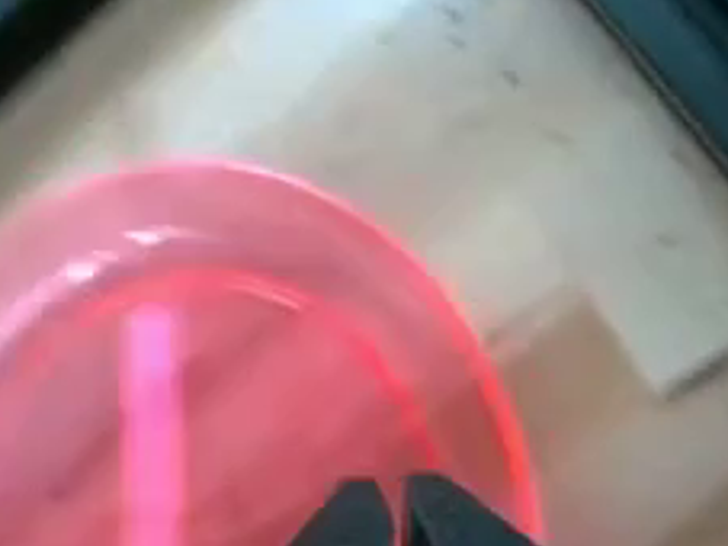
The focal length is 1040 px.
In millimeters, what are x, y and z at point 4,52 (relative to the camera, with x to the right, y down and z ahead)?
(-82, -50, 236)

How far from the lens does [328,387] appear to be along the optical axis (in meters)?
0.185

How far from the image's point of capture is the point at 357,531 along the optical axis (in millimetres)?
89

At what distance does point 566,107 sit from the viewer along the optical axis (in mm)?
183

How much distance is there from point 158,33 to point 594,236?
11.3cm

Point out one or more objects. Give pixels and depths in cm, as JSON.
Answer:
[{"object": "pink plate", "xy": [84, 470], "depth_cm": 20.4}]

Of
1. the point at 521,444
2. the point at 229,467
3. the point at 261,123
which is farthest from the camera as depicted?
the point at 261,123

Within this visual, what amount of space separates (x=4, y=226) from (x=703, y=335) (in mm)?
155

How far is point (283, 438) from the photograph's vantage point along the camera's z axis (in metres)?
0.186

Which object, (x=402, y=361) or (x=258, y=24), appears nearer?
(x=402, y=361)

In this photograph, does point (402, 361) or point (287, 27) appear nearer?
point (402, 361)

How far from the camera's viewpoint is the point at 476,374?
174 millimetres

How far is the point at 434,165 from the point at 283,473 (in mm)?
61

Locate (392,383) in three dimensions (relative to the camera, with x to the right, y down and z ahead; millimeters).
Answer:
(5, 19, 180)

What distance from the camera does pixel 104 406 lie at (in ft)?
0.678

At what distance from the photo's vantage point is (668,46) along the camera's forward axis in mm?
158

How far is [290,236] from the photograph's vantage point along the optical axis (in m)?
0.200

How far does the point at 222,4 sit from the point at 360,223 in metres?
0.066
